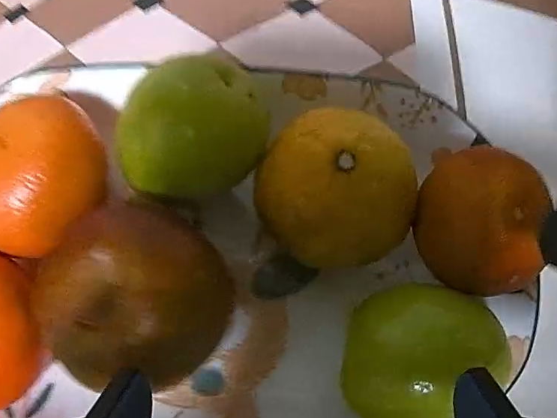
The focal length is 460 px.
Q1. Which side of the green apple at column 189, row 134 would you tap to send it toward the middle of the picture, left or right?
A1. left

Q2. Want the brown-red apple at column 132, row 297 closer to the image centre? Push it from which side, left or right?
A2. left

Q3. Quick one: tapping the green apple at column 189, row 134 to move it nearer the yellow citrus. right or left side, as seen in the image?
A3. left

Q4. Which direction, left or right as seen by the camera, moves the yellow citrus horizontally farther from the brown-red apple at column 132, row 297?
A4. right

